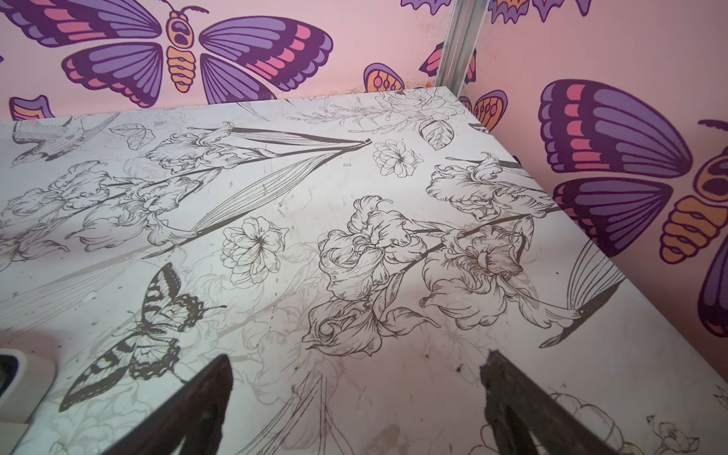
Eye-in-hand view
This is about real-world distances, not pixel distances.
Work out how far the spot at pixel (523, 382) is from the spot at pixel (281, 336).
=> The distance of the spot at pixel (523, 382) from the spot at pixel (281, 336) is about 0.142 meters.
please estimate depth for the spot at pixel (58, 294)
=> From the look of it, the spot at pixel (58, 294) is 0.185 meters from the camera.
How far is the spot at pixel (281, 336) from where the picture was taken?
=> Along the camera's viewing axis, the spot at pixel (281, 336) is 0.173 meters out.
Camera distance of the spot at pixel (523, 382)?
=> The scene depth at the spot at pixel (523, 382) is 0.077 meters.
Give me the range from the camera to the spot at pixel (204, 251).
=> Relative to the camera, the spot at pixel (204, 251) sits at a depth of 0.211 meters.
